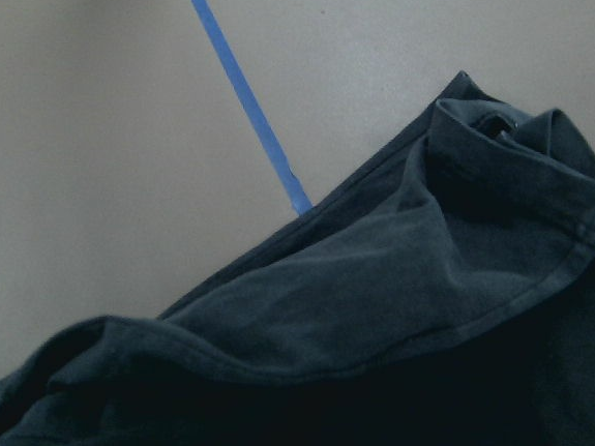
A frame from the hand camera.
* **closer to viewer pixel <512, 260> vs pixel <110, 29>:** pixel <512, 260>
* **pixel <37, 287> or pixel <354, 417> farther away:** pixel <37, 287>
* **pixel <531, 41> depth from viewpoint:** 29 centimeters
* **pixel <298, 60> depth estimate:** 32 centimeters
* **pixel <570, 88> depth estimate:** 28 centimeters
